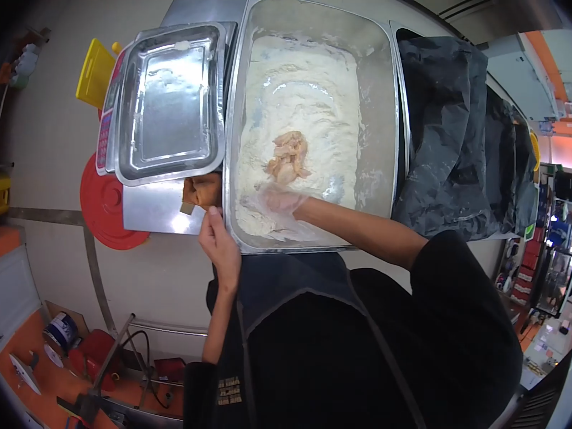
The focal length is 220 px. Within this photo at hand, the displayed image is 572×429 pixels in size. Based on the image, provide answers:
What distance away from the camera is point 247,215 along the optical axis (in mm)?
423

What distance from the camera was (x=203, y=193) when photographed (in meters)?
0.351

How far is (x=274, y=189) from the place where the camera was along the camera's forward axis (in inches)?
16.20

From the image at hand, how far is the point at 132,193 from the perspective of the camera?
43.3 cm

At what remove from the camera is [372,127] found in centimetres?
44.4

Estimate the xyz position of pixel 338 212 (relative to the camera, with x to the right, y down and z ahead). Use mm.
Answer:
(88, -4, 366)

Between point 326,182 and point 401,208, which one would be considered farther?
point 326,182

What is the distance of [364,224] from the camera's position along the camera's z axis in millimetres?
349

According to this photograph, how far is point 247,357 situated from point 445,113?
1.786ft

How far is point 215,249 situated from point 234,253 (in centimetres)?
3.0

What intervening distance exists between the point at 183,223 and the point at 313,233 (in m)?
0.299

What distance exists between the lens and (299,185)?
19.76 inches

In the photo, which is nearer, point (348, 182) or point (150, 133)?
point (150, 133)

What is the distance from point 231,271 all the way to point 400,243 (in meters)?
0.276

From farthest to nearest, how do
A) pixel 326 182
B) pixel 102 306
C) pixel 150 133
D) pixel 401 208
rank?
pixel 102 306
pixel 326 182
pixel 401 208
pixel 150 133

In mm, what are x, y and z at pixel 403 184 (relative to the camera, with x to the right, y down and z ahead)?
(232, -63, 393)

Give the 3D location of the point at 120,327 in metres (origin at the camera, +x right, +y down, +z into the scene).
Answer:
(-1.387, 0.899, 1.250)

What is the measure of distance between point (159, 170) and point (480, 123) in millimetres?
800

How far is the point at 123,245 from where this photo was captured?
87.2 cm

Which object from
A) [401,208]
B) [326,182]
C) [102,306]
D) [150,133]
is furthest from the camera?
[102,306]

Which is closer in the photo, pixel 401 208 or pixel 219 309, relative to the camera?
pixel 219 309

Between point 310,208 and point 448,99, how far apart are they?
0.392 m

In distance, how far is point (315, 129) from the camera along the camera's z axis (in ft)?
1.614
